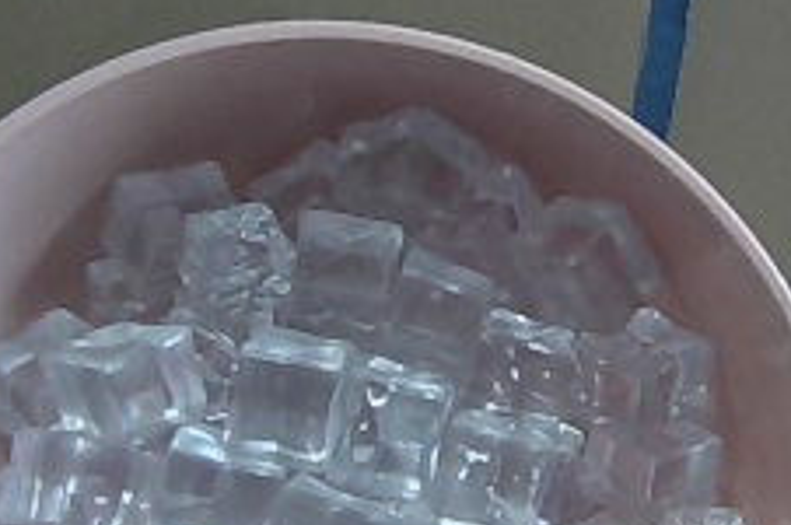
the ice at pixel (295,397) width (real): 2.5cm
